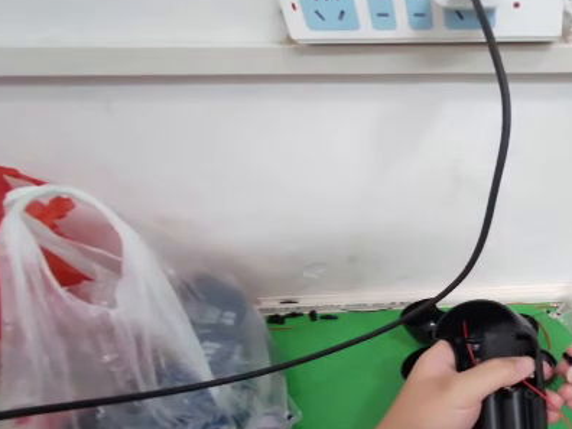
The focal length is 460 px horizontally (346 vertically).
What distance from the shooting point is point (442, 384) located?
0.25 metres

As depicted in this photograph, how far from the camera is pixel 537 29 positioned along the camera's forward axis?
0.979ft

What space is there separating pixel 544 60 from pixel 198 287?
0.39 m

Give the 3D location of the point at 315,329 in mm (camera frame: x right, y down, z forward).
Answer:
(26, 168, 539)

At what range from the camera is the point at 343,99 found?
408 millimetres

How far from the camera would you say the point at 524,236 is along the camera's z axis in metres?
0.44

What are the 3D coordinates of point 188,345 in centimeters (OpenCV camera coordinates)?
(-5.7, 11.2, 34.2)

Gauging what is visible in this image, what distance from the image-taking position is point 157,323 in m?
0.34

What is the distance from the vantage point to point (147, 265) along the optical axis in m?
0.34

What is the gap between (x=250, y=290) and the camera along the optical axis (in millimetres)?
609

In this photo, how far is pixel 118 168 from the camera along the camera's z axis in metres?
0.52

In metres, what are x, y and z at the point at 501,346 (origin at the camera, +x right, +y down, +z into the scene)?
(0.131, 0.116, 0.274)

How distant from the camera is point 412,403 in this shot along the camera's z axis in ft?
0.83
